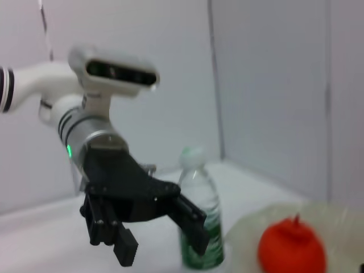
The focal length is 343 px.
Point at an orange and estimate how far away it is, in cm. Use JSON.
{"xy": [291, 250], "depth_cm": 43.0}
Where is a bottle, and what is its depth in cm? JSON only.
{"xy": [213, 240], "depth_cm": 44.0}
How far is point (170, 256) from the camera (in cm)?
54.1
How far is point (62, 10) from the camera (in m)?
0.775
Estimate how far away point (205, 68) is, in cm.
93.0
